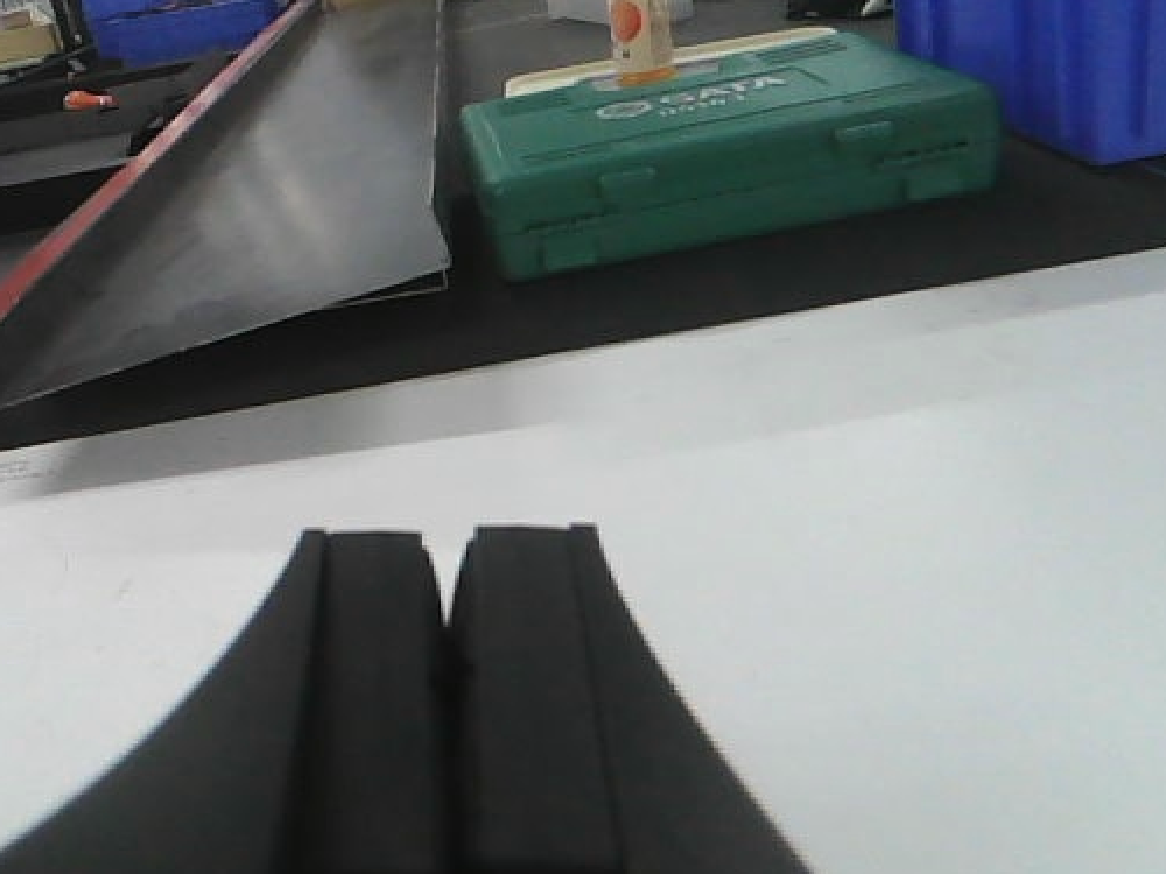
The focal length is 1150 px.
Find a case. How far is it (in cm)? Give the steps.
Position in the image: (728, 145)
Endpoints: (475, 187), (986, 90)
Size in the image = sqrt((986 - 475)^2 + (187 - 90)^2) = 520 px
Real size ≈ 33.8 cm
Distance from the camera = focal length * real size / size in the image = 1150 * 33.8 / 520 = 74.8 cm
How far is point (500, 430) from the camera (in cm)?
67.5
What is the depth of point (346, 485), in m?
0.647
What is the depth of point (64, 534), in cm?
65.1
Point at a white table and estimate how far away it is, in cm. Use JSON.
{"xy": [894, 483], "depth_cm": 55.0}
